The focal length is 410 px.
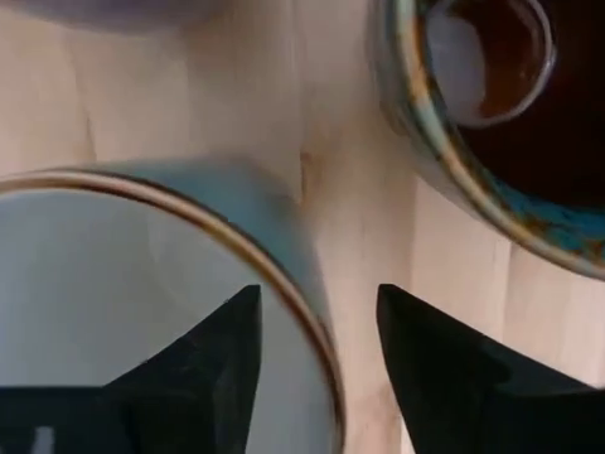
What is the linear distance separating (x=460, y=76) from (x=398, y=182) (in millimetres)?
48

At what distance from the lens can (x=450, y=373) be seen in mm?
71

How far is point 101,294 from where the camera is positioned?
0.176 m

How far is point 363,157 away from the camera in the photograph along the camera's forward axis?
0.177 meters

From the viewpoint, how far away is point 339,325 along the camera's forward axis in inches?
7.81

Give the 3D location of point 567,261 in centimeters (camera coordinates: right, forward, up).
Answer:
(4.8, 7.5, -0.6)

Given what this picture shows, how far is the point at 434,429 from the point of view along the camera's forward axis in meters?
0.077

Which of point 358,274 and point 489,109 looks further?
point 358,274

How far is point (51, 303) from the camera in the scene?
0.171 meters

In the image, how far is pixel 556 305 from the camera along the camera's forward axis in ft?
0.635

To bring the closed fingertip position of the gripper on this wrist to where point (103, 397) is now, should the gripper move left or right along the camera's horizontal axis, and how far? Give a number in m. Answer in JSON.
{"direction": "left", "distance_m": 0.023}

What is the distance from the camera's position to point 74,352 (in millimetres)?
181

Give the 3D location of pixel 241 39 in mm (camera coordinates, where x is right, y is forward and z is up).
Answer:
(-25, 166, 77)

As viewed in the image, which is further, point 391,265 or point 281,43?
point 391,265

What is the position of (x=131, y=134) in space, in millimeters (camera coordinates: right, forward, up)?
(-75, 176, 41)

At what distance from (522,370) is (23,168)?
20.6cm

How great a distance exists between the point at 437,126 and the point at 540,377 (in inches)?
1.62

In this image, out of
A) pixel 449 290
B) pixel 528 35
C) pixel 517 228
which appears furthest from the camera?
pixel 449 290

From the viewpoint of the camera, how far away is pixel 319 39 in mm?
165

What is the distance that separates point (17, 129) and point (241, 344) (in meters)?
0.168

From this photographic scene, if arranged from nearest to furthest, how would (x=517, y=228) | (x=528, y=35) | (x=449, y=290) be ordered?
(x=517, y=228)
(x=528, y=35)
(x=449, y=290)

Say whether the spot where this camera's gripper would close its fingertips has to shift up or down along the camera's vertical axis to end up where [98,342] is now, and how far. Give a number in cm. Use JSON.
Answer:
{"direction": "down", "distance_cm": 3.4}

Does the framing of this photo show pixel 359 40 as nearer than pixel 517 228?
No

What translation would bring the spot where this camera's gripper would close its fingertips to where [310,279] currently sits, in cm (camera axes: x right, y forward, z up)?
(-0.2, 8.3, -0.6)

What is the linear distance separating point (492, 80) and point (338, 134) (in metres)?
0.064

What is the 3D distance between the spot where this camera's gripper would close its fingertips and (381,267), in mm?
87

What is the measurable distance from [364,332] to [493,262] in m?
0.067
